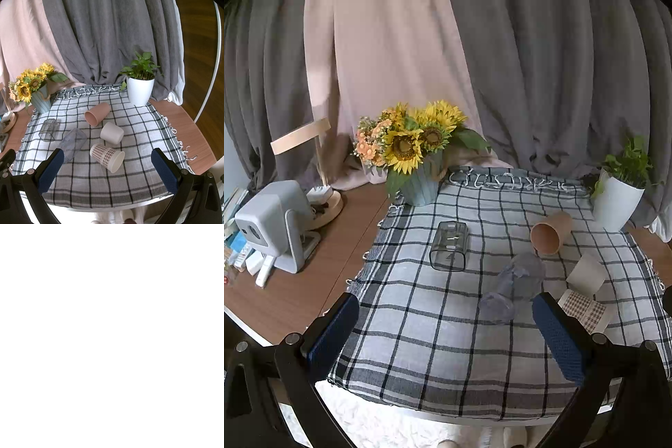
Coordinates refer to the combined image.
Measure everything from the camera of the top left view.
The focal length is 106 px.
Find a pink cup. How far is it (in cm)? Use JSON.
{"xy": [97, 114], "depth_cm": 42.1}
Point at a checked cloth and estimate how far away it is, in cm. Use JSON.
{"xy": [88, 181], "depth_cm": 28.4}
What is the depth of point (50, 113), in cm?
54.9
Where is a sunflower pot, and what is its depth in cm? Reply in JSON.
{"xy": [41, 101], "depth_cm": 49.8}
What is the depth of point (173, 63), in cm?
40.3
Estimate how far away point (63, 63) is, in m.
0.57
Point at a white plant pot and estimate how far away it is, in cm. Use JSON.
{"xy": [140, 91], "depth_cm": 46.8}
